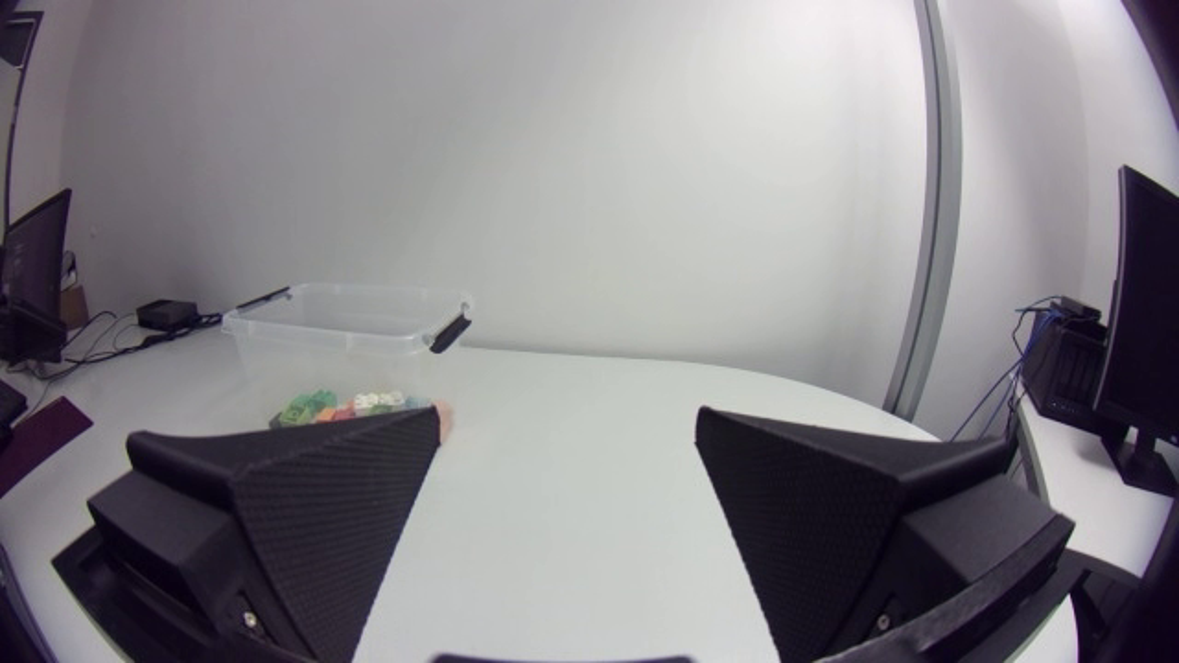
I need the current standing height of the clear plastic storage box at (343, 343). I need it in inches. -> It's 7 inches tall.
